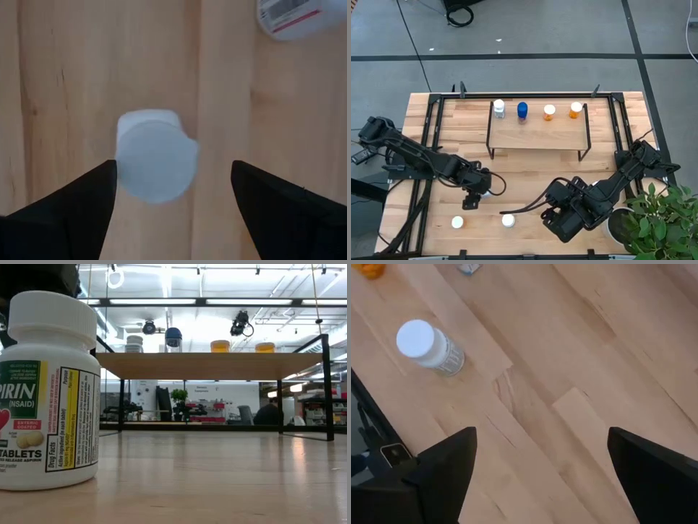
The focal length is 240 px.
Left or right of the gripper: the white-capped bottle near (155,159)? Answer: Left
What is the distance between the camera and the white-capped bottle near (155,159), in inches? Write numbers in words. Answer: Four inches
